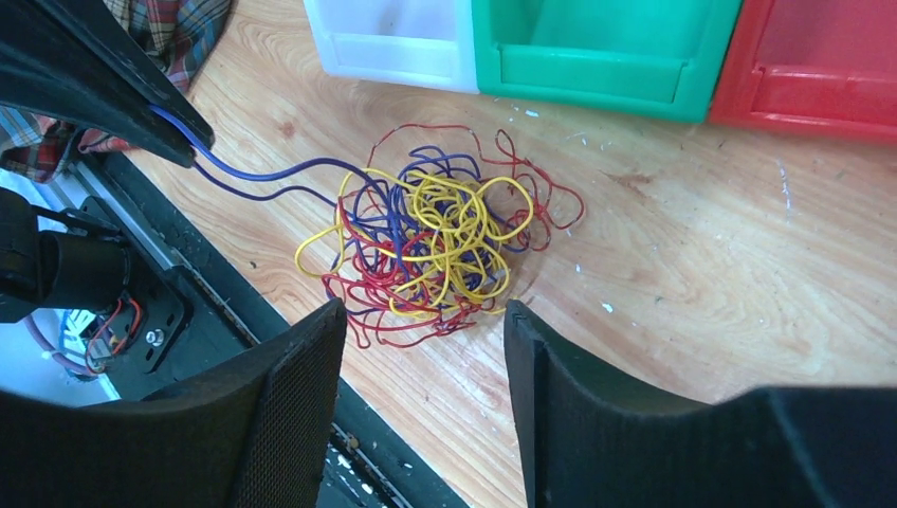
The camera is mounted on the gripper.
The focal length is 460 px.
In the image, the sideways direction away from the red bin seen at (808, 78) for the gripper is left.
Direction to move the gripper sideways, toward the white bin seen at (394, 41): left.
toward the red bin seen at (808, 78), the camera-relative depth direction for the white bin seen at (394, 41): closer
